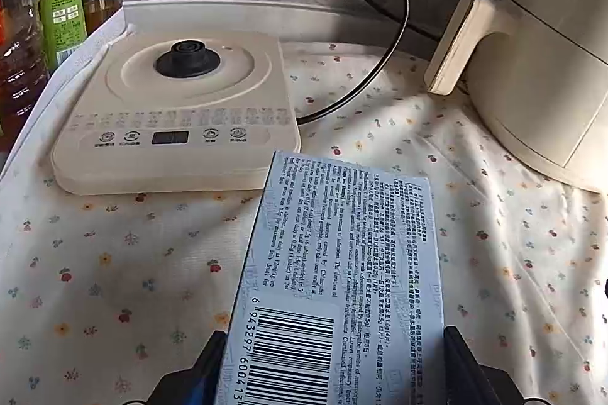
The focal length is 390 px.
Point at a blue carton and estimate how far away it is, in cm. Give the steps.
Pixel: (334, 313)
Edges: (236, 295), (442, 330)
Span in pixels = √((442 − 236)² + (330 − 295)²) = 209 px
Real span ≈ 6.3 cm
Depth = focal length × real span / span in pixels = 390 × 6.3 / 209 = 11.8 cm
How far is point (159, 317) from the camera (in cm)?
17.8
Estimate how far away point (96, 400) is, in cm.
14.2
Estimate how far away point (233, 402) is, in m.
0.087
